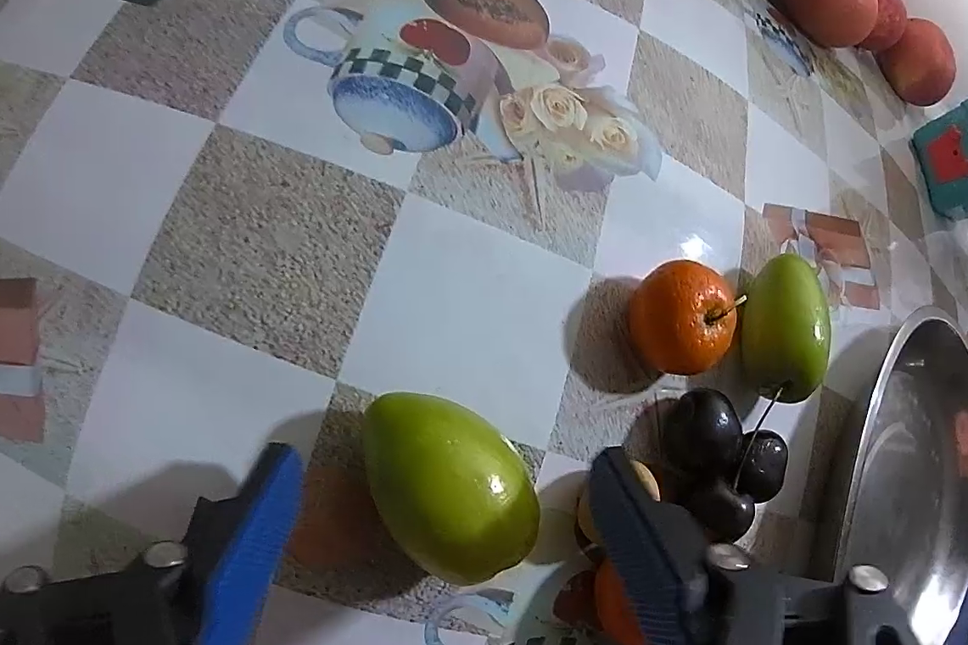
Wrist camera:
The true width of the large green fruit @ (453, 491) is 4cm.
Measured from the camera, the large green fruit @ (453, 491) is 11cm away.
